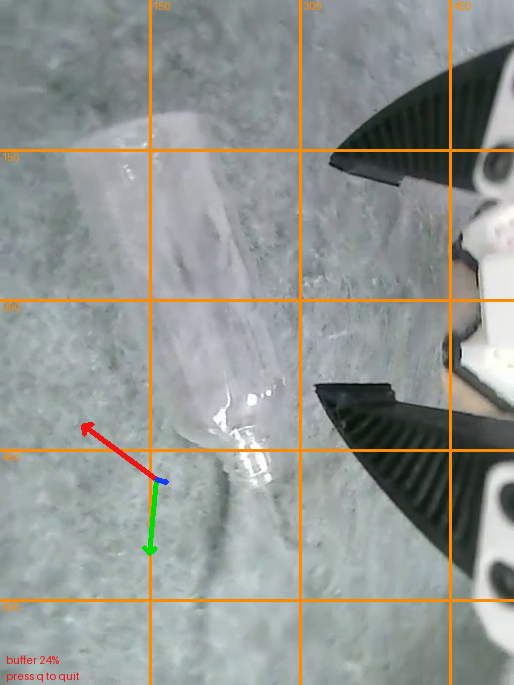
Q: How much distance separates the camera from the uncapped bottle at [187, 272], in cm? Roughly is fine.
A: 17 cm.
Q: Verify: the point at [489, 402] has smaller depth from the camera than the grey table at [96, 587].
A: No.
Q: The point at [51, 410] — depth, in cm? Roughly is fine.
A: 15 cm.
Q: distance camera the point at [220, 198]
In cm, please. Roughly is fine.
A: 17 cm.
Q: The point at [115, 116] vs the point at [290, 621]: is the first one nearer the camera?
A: Yes.
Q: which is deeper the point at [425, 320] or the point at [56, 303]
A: The point at [425, 320].
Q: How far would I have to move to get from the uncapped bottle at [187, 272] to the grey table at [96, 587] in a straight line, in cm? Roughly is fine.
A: 11 cm.
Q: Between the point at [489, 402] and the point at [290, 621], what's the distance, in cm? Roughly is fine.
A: 14 cm.
